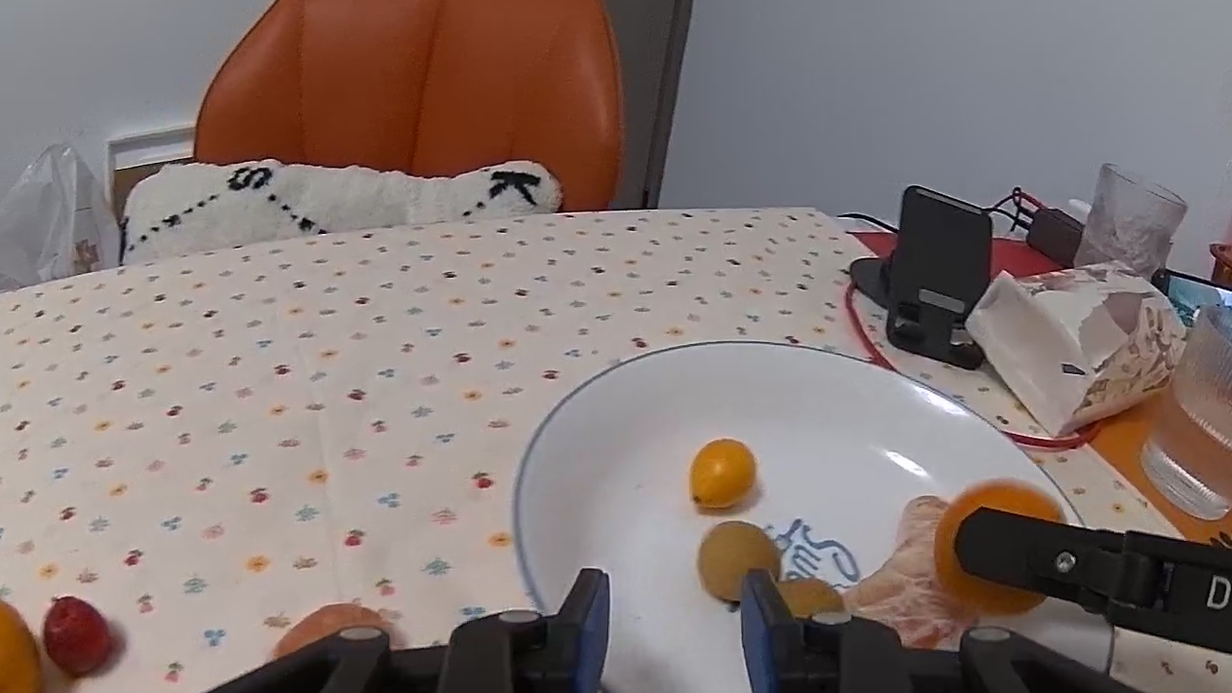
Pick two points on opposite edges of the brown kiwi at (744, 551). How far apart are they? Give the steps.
Physical span ≈ 2.5 cm
Edges: (700, 579), (769, 537)
Span in pixels = √((769 − 700)² + (579 − 537)²) = 81 px
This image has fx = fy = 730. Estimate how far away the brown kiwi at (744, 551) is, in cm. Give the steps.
Distance = focal length × physical span ÷ span in pixels = 730 × 2.5 ÷ 81 = 22.5 cm
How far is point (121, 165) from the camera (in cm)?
115.1
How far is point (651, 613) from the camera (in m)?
0.23
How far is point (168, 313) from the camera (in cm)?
32.5
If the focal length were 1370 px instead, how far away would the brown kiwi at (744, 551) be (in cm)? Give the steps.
Distance = focal length × physical span ÷ span in pixels = 1370 × 2.5 ÷ 81 = 42.3 cm
